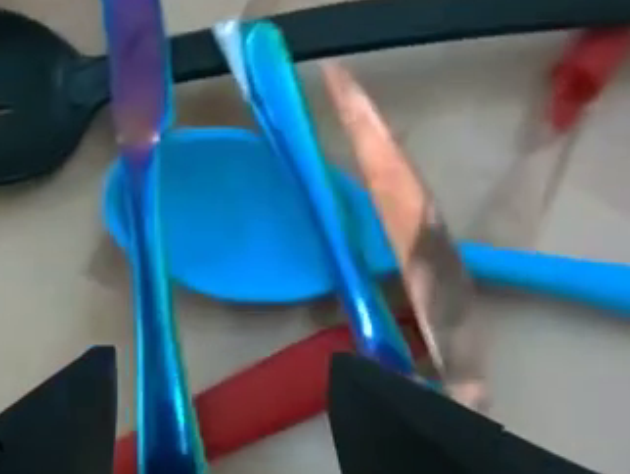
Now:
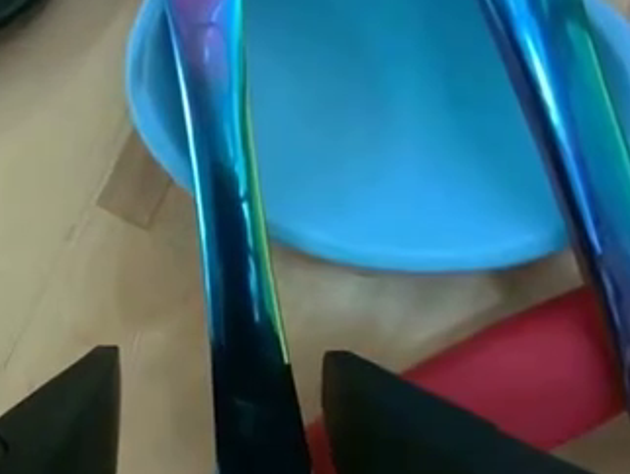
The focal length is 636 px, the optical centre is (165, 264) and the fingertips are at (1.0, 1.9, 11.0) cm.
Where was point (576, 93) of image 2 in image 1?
[335, 215]
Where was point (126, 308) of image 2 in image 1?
[95, 331]
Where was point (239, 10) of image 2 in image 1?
[158, 172]
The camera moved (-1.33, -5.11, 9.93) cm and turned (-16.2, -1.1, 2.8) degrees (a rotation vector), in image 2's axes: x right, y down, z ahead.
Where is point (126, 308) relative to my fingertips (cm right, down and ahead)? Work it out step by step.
Match in image 1: (95, 331)
Lens distortion: small
Without the rotation = (95, 331) rotated by (16.2, 1.1, -2.8) degrees = (106, 153)
Shift in y = 153 - 308 = -155 px
Pixels from centre = 153 - 264 = -111 px
Depth = (focal length · move down - pixels from centre · move ahead) / shift = (636 · (-5.11) - (-111) · 9.93) / (-155) = (-3249.96 - (-1102.23)) / (-155) = -2147.73 / (-155) = 13.9 cm
Right of the camera = (x - centre x) · depth / focal length = (126 - 165) · 13.9 / 636 = -0.9 cm
Down from the camera = (y - centre y) · depth / focal length = (308 - 264) · 13.9 / 636 = 1.0 cm
From the fingertips = (right, down, depth) - fingertips = (-0.9, 1.0, 13.9) - (1.0, 1.9, 11.0) = (-1.9, -0.9, 2.9) cm
Would the fingertips close on that exact spot? no
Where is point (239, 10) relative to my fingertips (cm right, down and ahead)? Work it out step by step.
Match in image 1: (158, 172)
Lens distortion: small
Without the rotation = (158, 172) rotated by (16.2, 1.1, -2.8) degrees = (161, -25)
Shift in x = 161 - 239 = -78 px
Pixels from centre = 161 - 165 = -4 px
Depth = (focal length · move right - pixels from centre · move ahead) / shift = (636 · (-1.33) - (-4) · 9.93) / (-78) = (-845.88 - (-39.72)) / (-78) = -806.16 / (-78) = 10.3 cm
Right of the camera = (x - centre x) · depth / focal length = (239 - 165) · 10.3 / 636 = 1.2 cm
Down from the camera = (y - centre y) · depth / focal length = (10 - 264) · 10.3 / 636 = -4.1 cm
From the fingertips = (right, down, depth) - fingertips = (1.2, -4.1, 10.3) - (1.0, 1.9, 11.0) = (0.2, -6.0, -0.7) cm
Would the fingertips close on that exact spot? no
